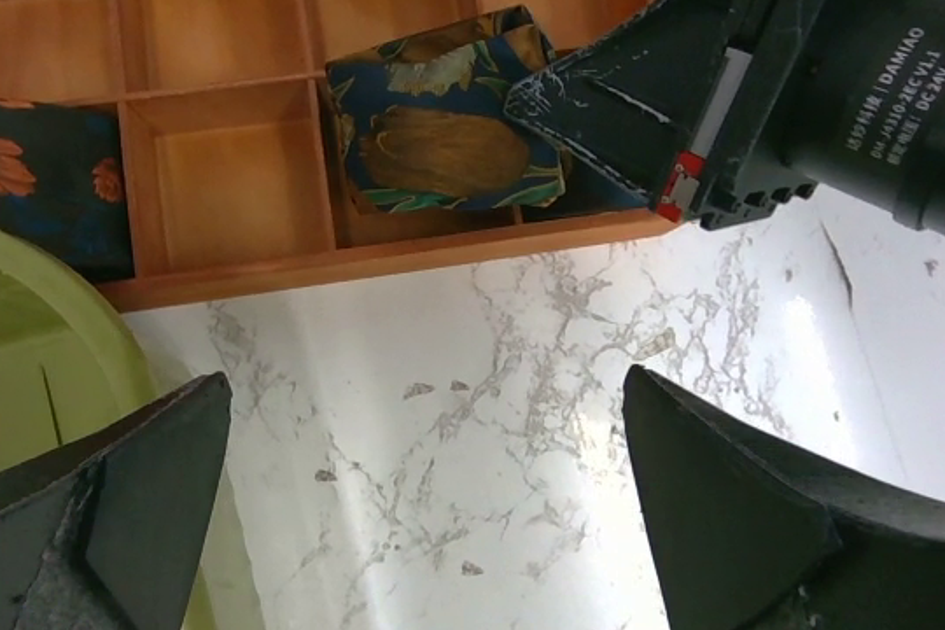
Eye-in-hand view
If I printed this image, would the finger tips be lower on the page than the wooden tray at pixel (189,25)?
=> Yes.
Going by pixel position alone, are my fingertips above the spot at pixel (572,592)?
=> Yes.
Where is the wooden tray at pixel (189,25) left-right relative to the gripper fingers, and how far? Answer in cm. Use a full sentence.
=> Compared with the fingertips, the wooden tray at pixel (189,25) sits off to the side by 12.4cm left.
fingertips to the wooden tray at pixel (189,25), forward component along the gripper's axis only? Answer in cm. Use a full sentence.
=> Measured along the approach axis, the fingertips are short of the wooden tray at pixel (189,25) by 25.9cm.
